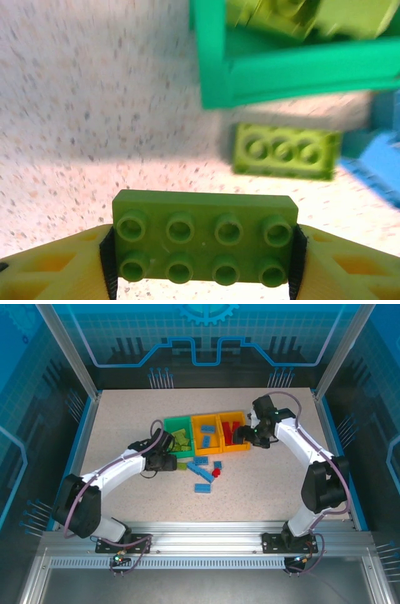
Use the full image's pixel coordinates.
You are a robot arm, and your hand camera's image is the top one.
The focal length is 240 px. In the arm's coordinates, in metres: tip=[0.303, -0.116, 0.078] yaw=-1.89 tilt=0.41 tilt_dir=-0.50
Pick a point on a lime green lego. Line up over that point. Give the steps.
Lime green lego: at (203, 236)
Spot straight below the gripper: (203, 238)
Error right in the picture ≈ 0.000 m
Error up in the picture ≈ 0.004 m
Picture right, in the arm's axes = (cos(yaw), sin(yaw)) = (cos(-1.89), sin(-1.89)) = (-0.314, -0.949)
Picture up, in the arm's axes = (-sin(yaw), cos(yaw)) = (0.949, -0.314)
Move = error right × picture right + error up × picture up = 0.000 × (-0.314, -0.949) + 0.004 × (0.949, -0.314) = (0.004, -0.001) m
Target = tip + move = (0.303, -0.116) + (0.004, -0.001) = (0.307, -0.117) m
Distance to move = √(0.004² + (-0.001)²) = 0.004 m
Lined up already (within 0.02 m)? 0.004 < 0.02, so yes
